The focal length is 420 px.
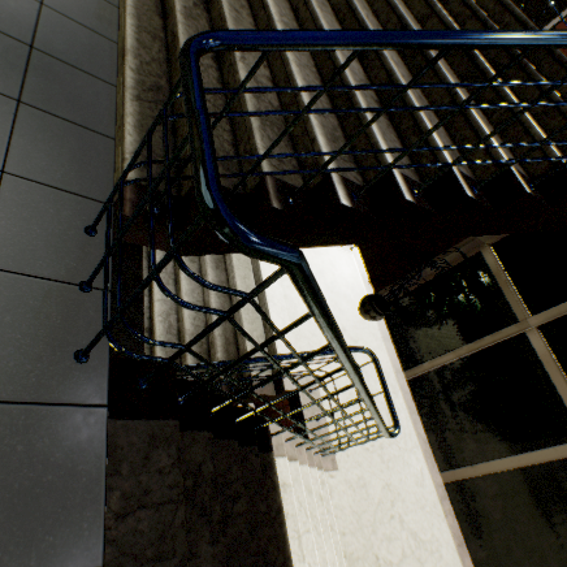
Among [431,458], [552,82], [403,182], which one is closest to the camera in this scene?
[552,82]

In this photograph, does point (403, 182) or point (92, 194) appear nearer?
point (92, 194)

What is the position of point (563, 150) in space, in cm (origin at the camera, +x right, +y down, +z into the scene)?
(173, -84, 277)

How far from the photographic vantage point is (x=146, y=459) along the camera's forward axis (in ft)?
4.96

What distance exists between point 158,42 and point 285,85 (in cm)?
97

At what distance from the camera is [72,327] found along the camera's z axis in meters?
1.57

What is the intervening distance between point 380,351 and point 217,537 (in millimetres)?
4787

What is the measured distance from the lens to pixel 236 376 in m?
4.69

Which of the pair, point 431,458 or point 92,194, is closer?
point 92,194

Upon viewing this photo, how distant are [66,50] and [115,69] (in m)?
0.30

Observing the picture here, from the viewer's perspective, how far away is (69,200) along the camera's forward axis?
1.84 metres

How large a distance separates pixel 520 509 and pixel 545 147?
438 centimetres

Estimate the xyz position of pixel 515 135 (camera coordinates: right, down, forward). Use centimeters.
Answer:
(141, -92, 271)

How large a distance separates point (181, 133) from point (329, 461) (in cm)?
367

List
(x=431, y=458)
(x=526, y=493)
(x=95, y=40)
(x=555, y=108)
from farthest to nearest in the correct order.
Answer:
(x=431, y=458)
(x=526, y=493)
(x=555, y=108)
(x=95, y=40)

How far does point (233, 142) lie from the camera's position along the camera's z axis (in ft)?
7.78

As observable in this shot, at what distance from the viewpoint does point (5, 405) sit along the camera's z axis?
129 centimetres

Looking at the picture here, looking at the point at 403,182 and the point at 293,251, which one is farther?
the point at 403,182

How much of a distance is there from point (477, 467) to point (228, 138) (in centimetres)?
514

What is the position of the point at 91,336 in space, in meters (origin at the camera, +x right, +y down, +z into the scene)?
(-0.77, 0.21, 1.60)

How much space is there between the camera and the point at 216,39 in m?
1.31

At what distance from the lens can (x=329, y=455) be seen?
14.9ft

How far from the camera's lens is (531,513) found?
16.5 ft
